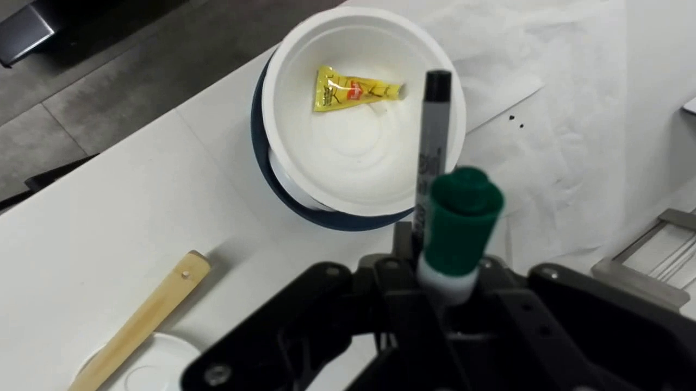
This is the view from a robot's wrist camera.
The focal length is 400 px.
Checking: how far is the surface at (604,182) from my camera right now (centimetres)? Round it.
49cm
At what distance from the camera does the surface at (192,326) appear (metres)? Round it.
0.39m
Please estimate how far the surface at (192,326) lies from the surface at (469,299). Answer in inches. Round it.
14in
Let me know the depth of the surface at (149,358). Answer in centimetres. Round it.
38cm
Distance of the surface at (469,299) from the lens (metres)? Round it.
0.12m
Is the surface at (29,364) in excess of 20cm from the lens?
yep
